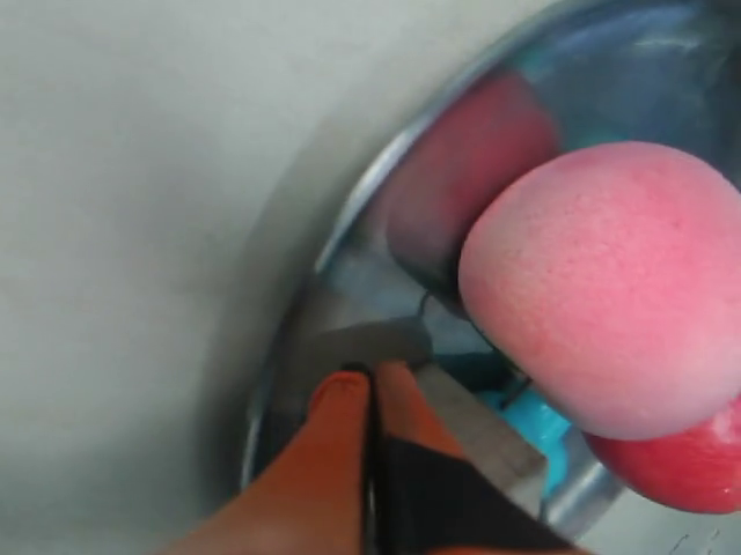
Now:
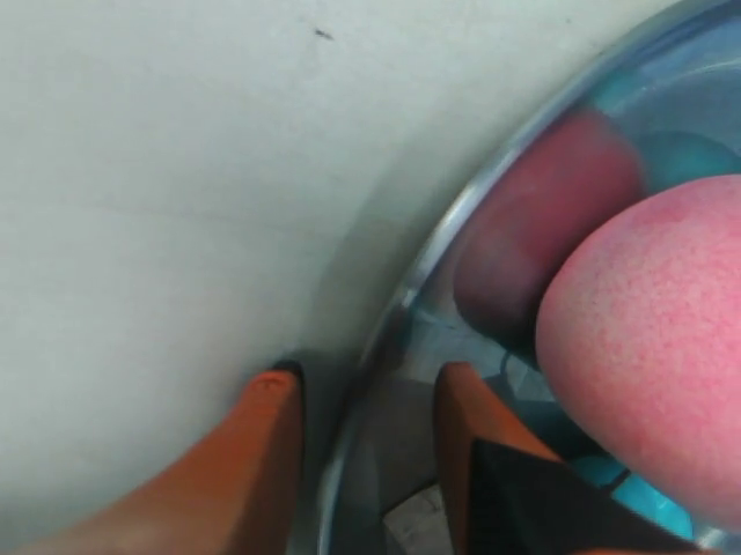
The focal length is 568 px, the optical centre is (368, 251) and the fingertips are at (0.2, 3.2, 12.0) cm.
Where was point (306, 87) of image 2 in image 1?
out of view
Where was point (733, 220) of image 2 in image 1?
[633, 168]
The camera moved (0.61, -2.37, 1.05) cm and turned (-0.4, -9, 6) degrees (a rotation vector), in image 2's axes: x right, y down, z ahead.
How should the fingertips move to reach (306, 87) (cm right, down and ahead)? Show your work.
Match in image 1: out of view, so can't triangulate
Depth by eye ≈ 11.0 cm
Right of the camera = (x - centre x) · depth / focal length = (306 - 368) · 11.0 / 568 = -1.2 cm
Down from the camera = (y - centre y) · depth / focal length = (87 - 251) · 11.0 / 568 = -3.2 cm
Offset = (right, down, depth) - fingertips = (-1.2, -3.2, 11.0) - (0.2, 3.2, 12.0) = (-1.4, -6.4, -1.0) cm
If I closed now, would that point be between the fingertips? no
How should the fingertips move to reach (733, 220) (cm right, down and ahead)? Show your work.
Match in image 1: (633, 168)
Lens distortion: small
With the camera's turn undone = (633, 168) rotated by (0.4, 9, -6) degrees = (740, 121)
Disparity in y = 121 - 220 = -99 px
Pixels from centre = 121 - 251 = -130 px
Depth = (focal length · move down - pixels from centre · move ahead) / disparity = (568 · (-2.37) - (-130) · 1.05) / (-99) = (-1346.16 - (-136.5)) / (-99) = -1209.66 / (-99) = 12.2 cm
Right of the camera = (x - centre x) · depth / focal length = (733 - 368) · 12.2 / 568 = 7.8 cm
Down from the camera = (y - centre y) · depth / focal length = (220 - 251) · 12.2 / 568 = -0.7 cm
Offset = (right, down, depth) - fingertips = (7.8, -0.7, 12.2) - (0.2, 3.2, 12.0) = (7.6, -3.9, 0.2) cm
If I closed now, would that point be between the fingertips? no
